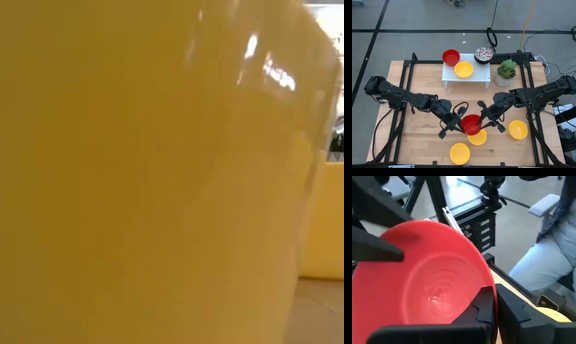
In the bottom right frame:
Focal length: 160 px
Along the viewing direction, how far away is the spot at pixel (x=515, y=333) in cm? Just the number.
6.0
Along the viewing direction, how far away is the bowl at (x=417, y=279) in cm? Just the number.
15.4
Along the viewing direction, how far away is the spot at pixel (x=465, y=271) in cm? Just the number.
13.9
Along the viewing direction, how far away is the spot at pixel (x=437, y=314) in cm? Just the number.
14.9
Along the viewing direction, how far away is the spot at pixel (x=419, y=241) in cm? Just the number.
13.7
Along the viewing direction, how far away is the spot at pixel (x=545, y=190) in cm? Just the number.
226.4
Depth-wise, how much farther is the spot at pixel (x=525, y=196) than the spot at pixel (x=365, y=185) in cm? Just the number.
208.6
